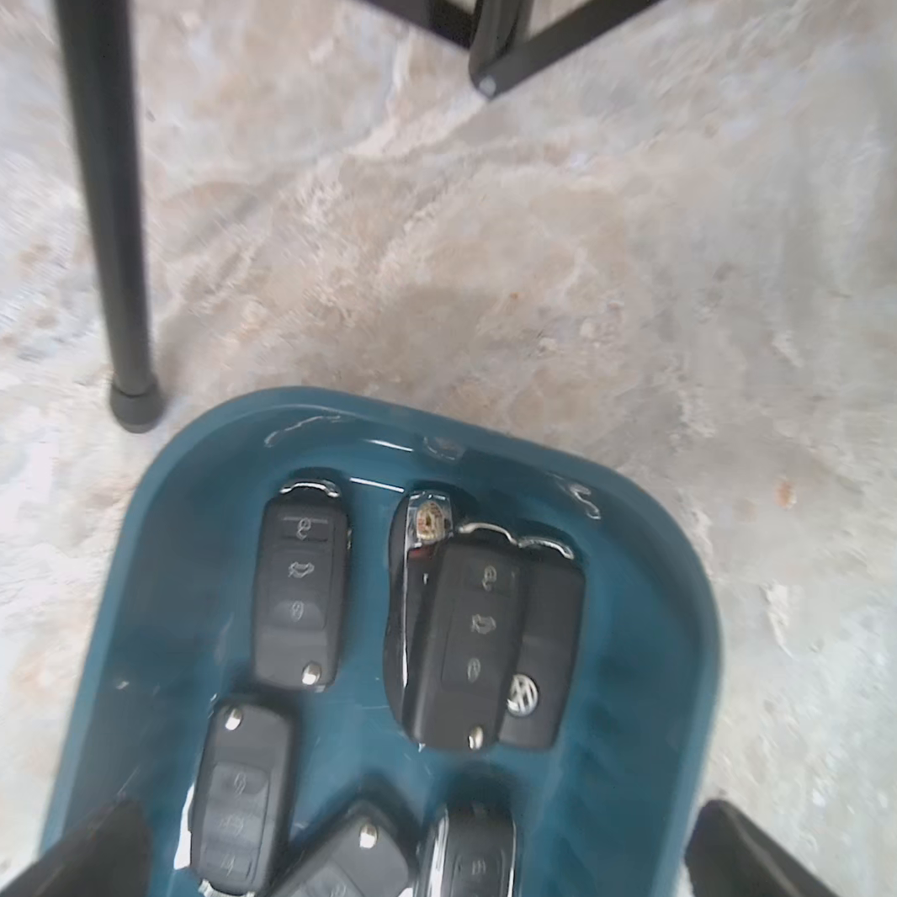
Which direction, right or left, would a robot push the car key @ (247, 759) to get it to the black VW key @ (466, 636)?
right
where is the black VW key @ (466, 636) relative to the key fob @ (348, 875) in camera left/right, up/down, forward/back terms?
right 4.0 cm, then up 8.4 cm, then back 1.9 cm
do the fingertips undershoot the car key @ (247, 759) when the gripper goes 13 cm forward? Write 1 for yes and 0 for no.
0
